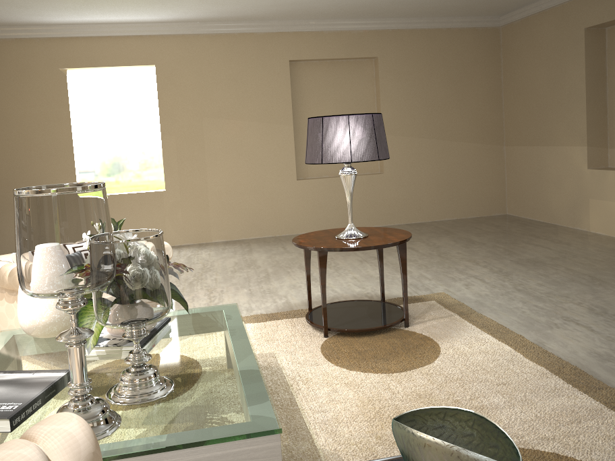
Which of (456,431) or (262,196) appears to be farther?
(262,196)

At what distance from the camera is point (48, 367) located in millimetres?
7099

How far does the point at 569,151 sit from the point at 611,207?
779 mm

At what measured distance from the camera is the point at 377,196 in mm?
6903

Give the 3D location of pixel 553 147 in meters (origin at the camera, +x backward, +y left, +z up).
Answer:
(-6.22, -2.58, 0.87)

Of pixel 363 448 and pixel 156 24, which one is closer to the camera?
pixel 363 448

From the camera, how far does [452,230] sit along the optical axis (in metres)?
6.39

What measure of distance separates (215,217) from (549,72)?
3.86m

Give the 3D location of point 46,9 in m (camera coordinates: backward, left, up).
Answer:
(-5.24, 2.36, 1.99)

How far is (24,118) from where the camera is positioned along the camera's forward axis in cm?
601

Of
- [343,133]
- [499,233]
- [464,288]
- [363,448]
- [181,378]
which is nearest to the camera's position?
[363,448]

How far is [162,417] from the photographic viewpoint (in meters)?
6.55

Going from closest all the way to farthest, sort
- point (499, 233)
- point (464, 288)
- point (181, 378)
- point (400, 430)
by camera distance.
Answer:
point (400, 430) → point (464, 288) → point (499, 233) → point (181, 378)

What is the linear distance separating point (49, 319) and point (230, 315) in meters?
3.86

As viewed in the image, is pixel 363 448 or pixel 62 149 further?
pixel 62 149

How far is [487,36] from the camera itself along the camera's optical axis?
6915mm

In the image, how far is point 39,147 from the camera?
19.9 feet

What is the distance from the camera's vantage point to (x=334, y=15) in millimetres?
6290

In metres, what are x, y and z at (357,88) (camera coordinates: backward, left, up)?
(-6.82, -0.57, 1.64)

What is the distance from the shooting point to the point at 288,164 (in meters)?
6.64

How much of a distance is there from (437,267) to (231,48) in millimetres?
3318

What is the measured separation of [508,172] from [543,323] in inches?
165

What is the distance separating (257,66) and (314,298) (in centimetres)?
332
